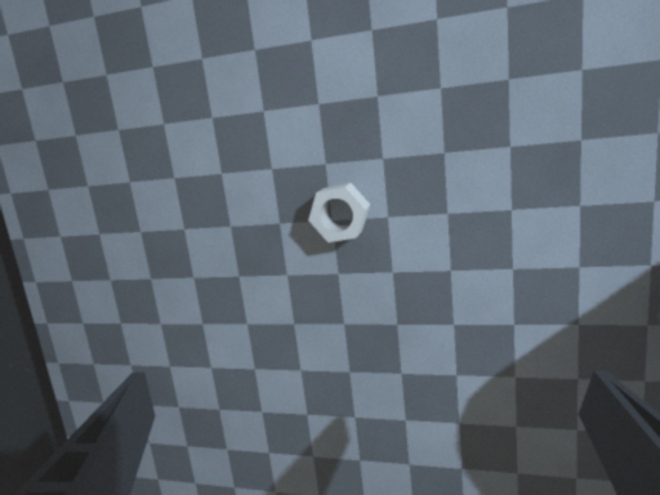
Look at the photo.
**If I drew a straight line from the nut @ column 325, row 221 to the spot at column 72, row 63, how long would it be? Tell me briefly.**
About 4.9 inches, straight-line.

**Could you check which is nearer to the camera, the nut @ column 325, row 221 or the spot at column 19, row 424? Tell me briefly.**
The nut @ column 325, row 221, it seems.

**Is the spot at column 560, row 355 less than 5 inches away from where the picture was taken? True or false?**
False.

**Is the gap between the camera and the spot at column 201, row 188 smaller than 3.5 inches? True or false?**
False.

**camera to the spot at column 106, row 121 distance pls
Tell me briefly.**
It's about 8.1 inches away.

